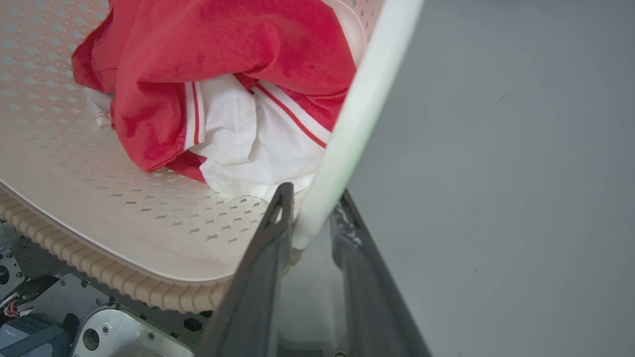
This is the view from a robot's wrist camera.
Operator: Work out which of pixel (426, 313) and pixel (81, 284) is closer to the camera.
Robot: pixel (81, 284)
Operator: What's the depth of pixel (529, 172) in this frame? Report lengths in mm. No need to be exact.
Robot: 448
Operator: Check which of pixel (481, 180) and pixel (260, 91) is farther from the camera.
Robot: pixel (481, 180)
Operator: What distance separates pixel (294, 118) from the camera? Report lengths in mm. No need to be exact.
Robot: 223
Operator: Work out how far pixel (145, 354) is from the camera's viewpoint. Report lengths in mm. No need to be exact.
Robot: 245
